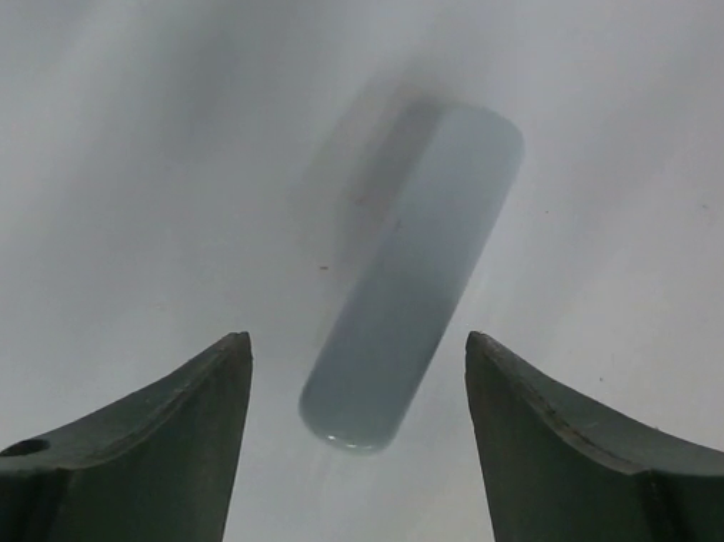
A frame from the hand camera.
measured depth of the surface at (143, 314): 20.1 centimetres
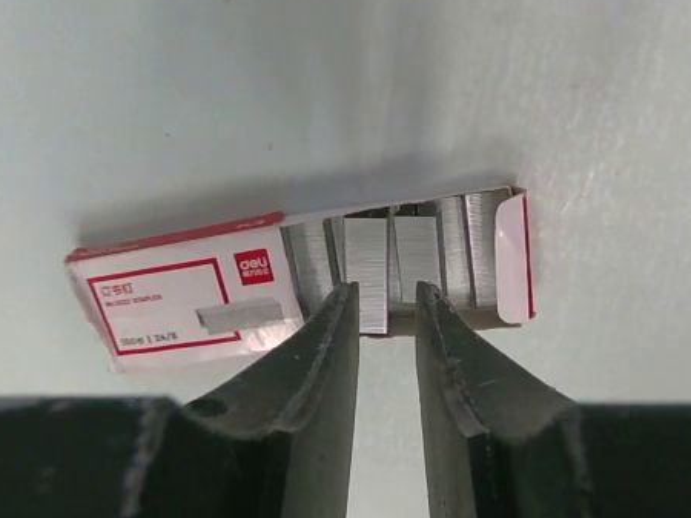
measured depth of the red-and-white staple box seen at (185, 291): 17.9 centimetres
